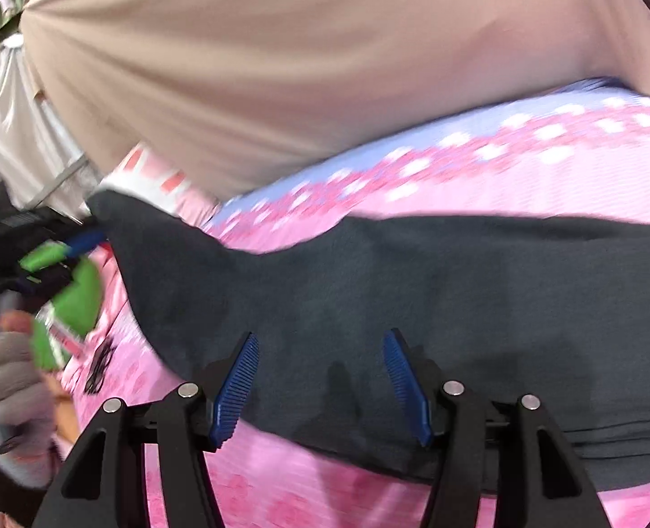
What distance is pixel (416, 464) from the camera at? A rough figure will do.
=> 10 cm
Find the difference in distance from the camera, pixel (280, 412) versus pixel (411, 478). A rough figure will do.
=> 6 cm
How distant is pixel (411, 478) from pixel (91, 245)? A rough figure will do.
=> 28 cm
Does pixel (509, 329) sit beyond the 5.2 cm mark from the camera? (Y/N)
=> Y
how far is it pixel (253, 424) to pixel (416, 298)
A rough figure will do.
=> 14 cm
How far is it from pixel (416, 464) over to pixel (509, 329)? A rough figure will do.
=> 8 cm
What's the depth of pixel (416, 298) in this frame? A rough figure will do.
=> 17 cm
